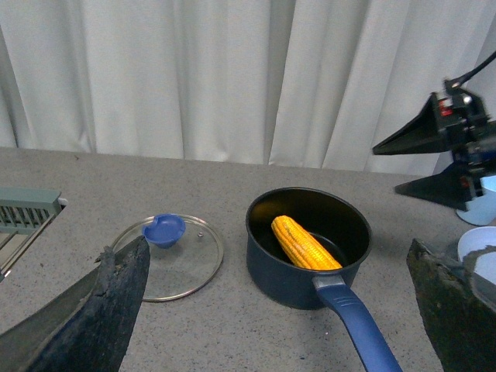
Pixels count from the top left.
Operator: How much approach distance remains between the fingertips and the orange-yellow corn cob near 305,252? Give it in inches.
Robot: 9.3 inches
Operator: how about the lid near 181,267, up or down from the gripper's centerline in the gripper cam?
Robot: Down
Operator: How far must I push the gripper forward so the fingertips line up with the dark navy round saucepan near 324,215? Give it in inches.
Robot: 12.8 inches
Operator: Which way to the lid near 181,267 from the tool tip, left or right?
Robot: Left
Operator: Is the dark navy round saucepan near 324,215 located on the left relative to the gripper in this image? Write 1 for yes and 0 for no.
Robot: 0
Operator: do i go right to grab the orange-yellow corn cob near 305,252? Write 1 for yes and 0 for no.
Robot: 1
